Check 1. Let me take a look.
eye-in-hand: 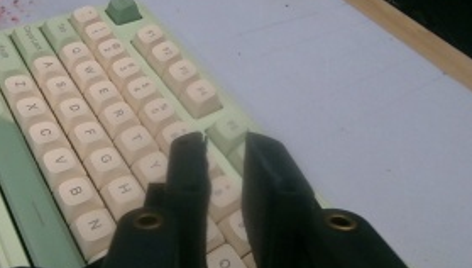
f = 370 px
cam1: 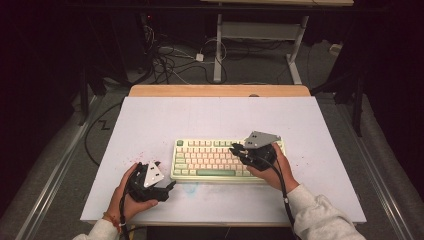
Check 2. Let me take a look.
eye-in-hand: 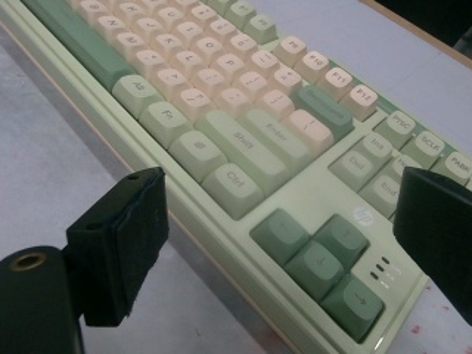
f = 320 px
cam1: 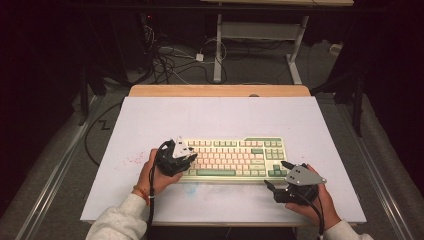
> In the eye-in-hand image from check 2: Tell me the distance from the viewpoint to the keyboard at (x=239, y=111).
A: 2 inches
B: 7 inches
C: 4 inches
B
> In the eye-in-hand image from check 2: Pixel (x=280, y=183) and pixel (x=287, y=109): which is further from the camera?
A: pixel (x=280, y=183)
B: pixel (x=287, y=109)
B
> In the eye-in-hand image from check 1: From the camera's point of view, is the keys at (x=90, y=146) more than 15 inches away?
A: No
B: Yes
A
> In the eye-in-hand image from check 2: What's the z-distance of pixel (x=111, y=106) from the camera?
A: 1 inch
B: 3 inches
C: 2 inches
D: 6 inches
D
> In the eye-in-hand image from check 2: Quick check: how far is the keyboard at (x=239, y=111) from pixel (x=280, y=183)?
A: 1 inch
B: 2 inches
B
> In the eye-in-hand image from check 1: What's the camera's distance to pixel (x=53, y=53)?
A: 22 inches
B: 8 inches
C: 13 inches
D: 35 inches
B
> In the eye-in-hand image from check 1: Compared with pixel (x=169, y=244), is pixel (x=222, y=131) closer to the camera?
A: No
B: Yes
A
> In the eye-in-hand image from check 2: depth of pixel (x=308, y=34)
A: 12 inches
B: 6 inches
A
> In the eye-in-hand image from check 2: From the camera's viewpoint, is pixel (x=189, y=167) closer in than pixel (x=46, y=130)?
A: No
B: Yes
B
